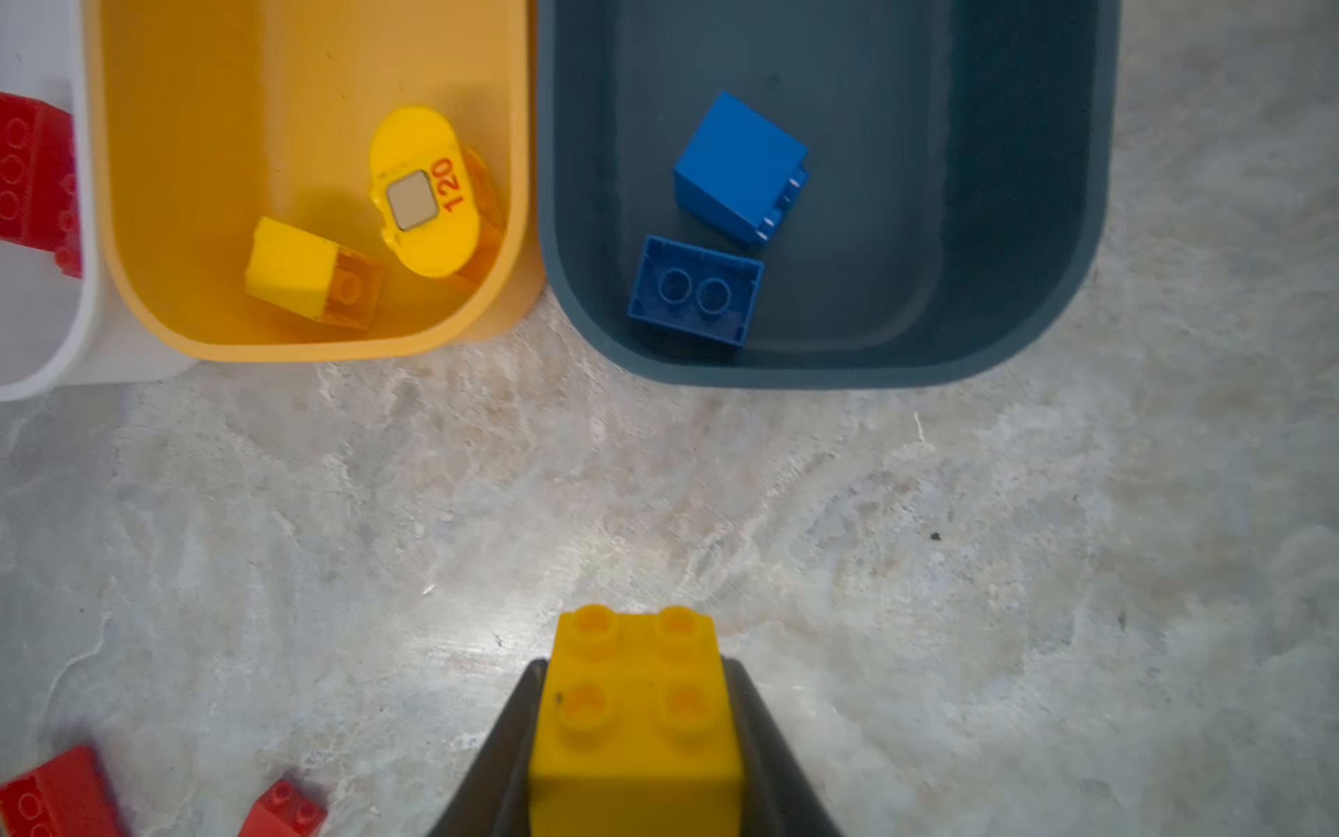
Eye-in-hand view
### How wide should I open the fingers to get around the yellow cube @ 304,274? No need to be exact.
Roughly 3 centimeters.

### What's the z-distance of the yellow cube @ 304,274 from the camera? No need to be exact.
Its depth is about 20 centimeters.

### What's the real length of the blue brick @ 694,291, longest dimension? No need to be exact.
Estimated 5 centimeters.

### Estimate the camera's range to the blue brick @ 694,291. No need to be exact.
The depth is 19 centimeters.

